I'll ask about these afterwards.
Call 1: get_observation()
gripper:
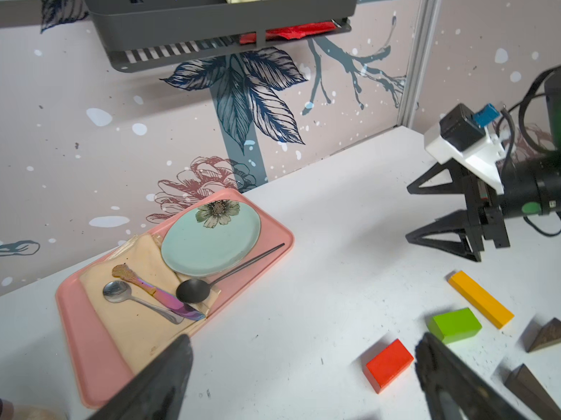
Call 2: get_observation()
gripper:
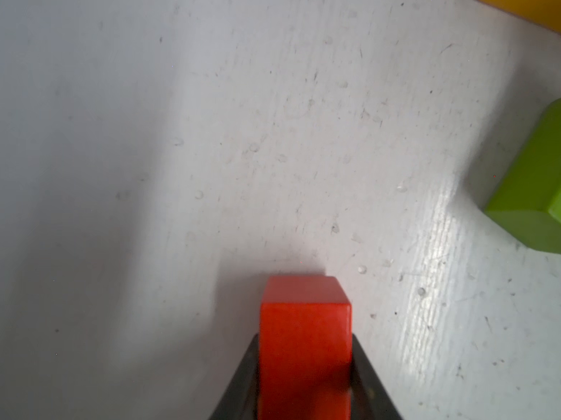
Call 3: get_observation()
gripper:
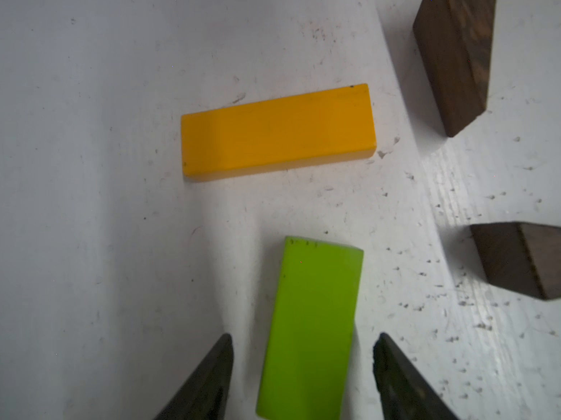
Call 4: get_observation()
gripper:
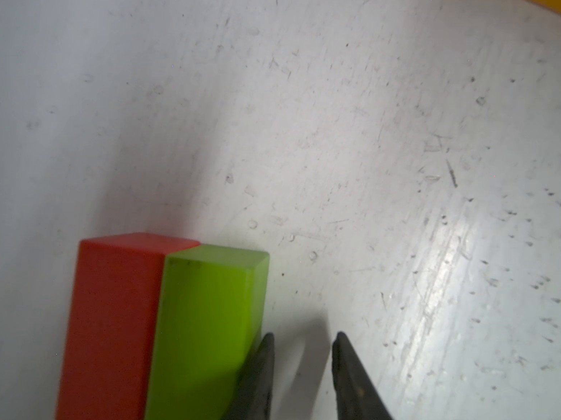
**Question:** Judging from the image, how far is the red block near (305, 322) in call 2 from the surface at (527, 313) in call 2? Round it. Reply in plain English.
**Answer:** It's about 0.11 m.

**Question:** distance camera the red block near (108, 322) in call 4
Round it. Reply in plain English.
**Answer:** It's about 0.08 m away.

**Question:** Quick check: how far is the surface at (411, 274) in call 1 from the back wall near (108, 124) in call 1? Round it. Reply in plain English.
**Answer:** roughly 0.61 m

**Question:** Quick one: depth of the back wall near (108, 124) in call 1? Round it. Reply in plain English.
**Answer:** The back wall near (108, 124) in call 1 sits about 0.47 m away.

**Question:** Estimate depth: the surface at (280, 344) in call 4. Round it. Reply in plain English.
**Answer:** Close to 0.11 m.

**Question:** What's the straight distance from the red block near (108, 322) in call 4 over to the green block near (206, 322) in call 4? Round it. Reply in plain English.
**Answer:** Looks like 0.03 m.

